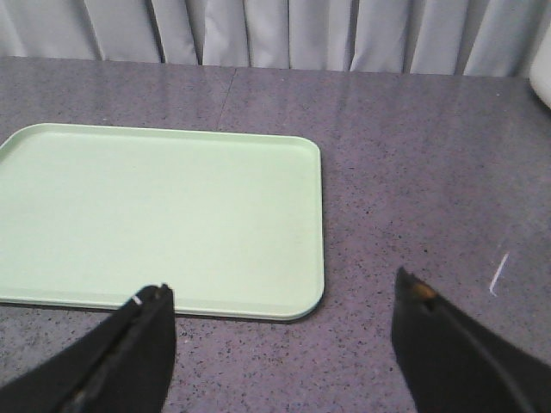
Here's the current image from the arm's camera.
**Question:** What forward advance puts the fingertips level with the tray at column 112, row 210? Use a full sentence.
**Answer:** Along the gripper's pointing direction, the tray at column 112, row 210 lies ahead of the fingertips by 30.0 cm.

**Question:** left or right of the jaws: the tray at column 112, row 210
Use a full sentence.
**Answer:** To bring the tool in line with the tray at column 112, row 210, nudge it left.

